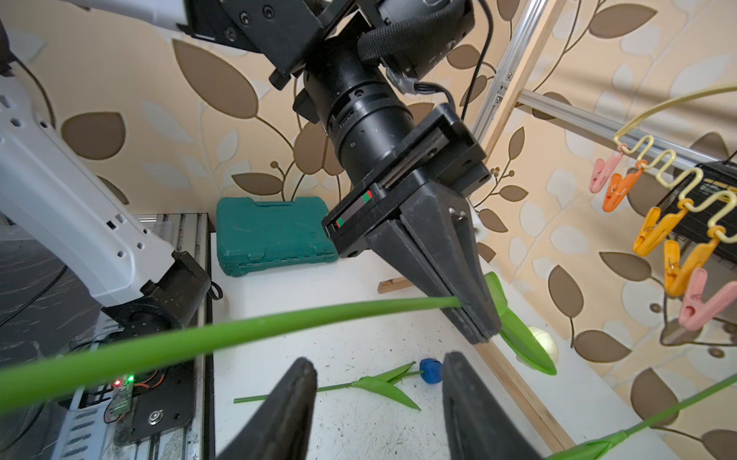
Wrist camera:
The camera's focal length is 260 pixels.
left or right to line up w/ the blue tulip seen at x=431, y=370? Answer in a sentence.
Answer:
Horizontally, the blue tulip seen at x=431, y=370 is offset from the gripper to the right.
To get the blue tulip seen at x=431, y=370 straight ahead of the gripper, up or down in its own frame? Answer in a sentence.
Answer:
To aim directly at the blue tulip seen at x=431, y=370, the end effector must shift, in its own frame, down.
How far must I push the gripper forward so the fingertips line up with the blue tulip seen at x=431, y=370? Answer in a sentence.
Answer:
Along the gripper's pointing direction, the blue tulip seen at x=431, y=370 lies ahead of the fingertips by 22.0 centimeters.
